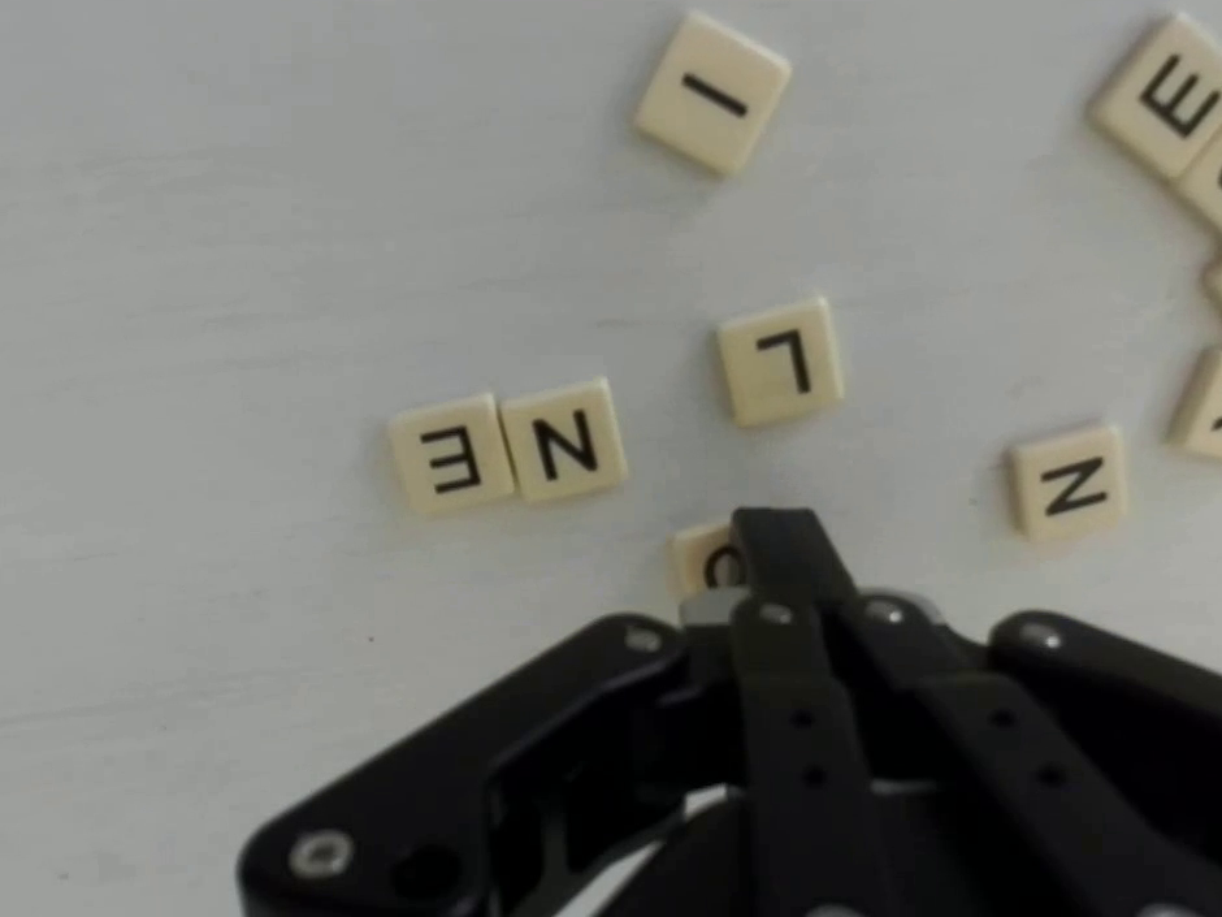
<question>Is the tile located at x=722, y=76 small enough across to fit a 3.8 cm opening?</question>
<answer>Yep</answer>
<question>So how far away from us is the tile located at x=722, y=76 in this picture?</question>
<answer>Around 0.145 m.</answer>
